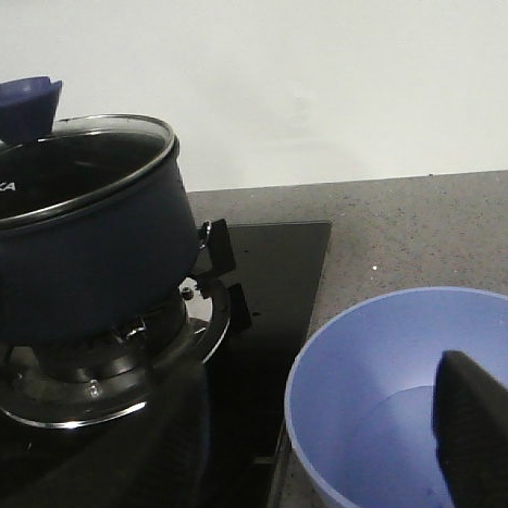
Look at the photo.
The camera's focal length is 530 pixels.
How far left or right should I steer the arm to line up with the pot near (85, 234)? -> left by 12.9 cm
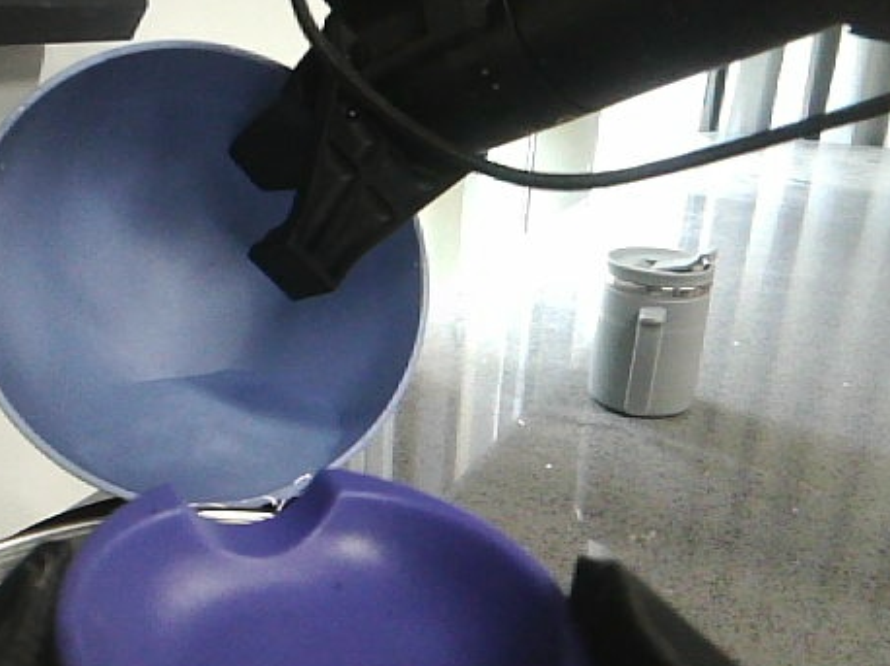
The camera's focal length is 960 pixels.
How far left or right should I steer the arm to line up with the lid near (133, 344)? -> left by 6.4 cm
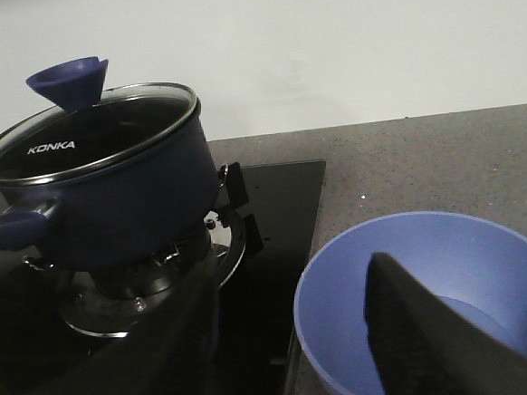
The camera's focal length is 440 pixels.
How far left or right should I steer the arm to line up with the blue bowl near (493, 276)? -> right by 13.1 cm
